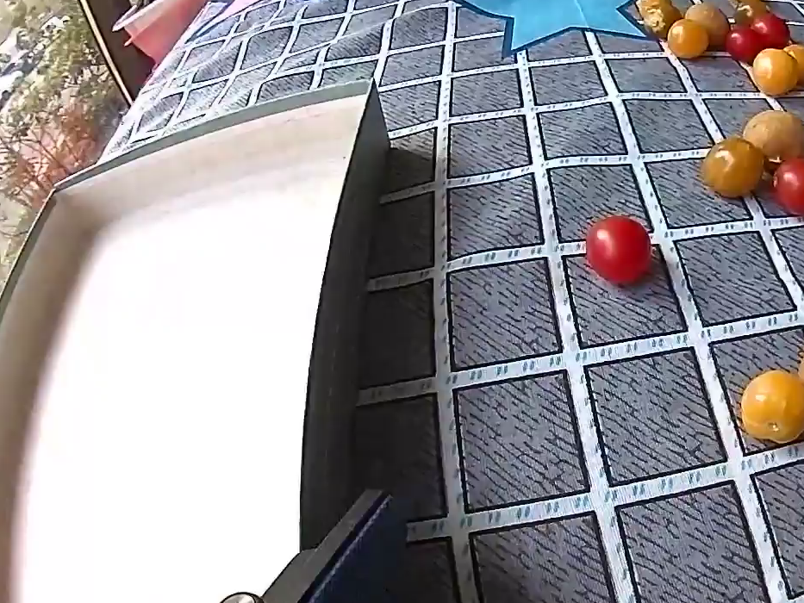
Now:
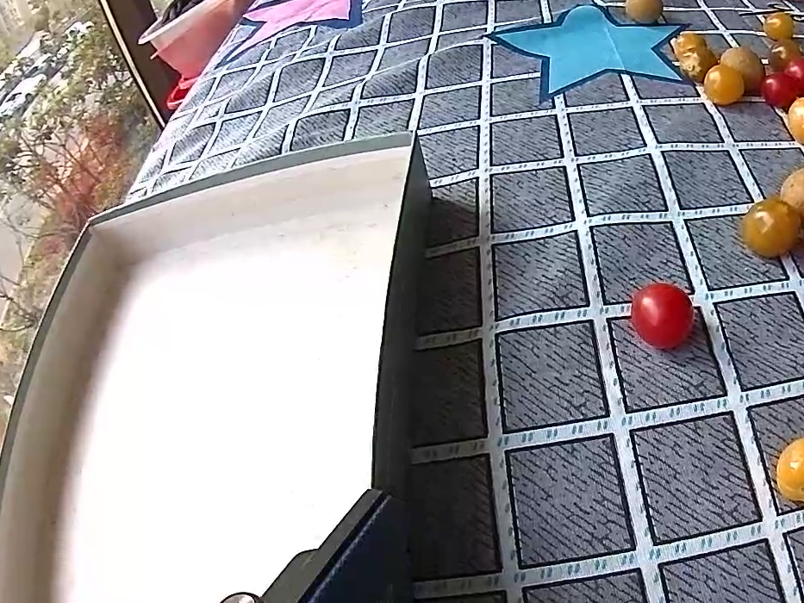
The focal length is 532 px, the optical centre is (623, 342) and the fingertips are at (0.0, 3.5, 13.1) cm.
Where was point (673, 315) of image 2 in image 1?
[630, 249]
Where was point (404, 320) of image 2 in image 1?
[353, 262]
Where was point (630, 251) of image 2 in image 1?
[587, 192]
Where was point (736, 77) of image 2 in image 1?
[700, 31]
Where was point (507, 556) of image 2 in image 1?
[453, 500]
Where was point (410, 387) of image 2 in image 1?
[357, 329]
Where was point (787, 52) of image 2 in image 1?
[753, 11]
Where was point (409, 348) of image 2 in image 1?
[358, 290]
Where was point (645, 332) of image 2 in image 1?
[601, 267]
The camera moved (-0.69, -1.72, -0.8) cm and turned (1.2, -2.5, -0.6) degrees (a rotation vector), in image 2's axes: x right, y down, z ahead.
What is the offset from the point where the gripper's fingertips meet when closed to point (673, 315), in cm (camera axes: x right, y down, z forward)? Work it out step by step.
In image 1: (630, 249)
Lens distortion: small
Without the rotation = (630, 249) rotated by (-1.2, 2.5, 0.6) degrees = (654, 261)
Parallax in y = 261 - 315 = -54 px
Pixels from centre = 261 - 342 = -81 px
Depth = (focal length · move down - pixels from centre · move ahead) / parallax = (532 · (-1.72) - (-81) · (-0.8)) / (-54) = (-915.04 - 64.8) / (-54) = -979.84 / (-54) = 18.1 cm
Right of the camera = (x - centre x) · depth / focal length = (673 - 623) · 18.1 / 532 = 1.7 cm
Down from the camera = (y - centre y) · depth / focal length = (315 - 342) · 18.1 / 532 = -0.9 cm
Offset = (right, down, depth) - fingertips = (1.7, -0.9, 18.1) - (0.0, 3.5, 13.1) = (1.7, -4.4, 5.0) cm
If I closed now, would that point be between the fingertips? no
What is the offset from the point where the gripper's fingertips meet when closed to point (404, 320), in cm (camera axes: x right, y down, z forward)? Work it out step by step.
In image 1: (353, 262)
Lens distortion: too large to triangulate
Estimated depth ≈ 16.9 cm
Right of the camera ≈ -7.4 cm
Down from the camera ≈ -0.7 cm
Offset = (right, down, depth) - fingertips = (-7.4, -0.7, 16.9) - (0.0, 3.5, 13.1) = (-7.4, -4.2, 3.8) cm
If I closed now, would that point be between the fingertips? no
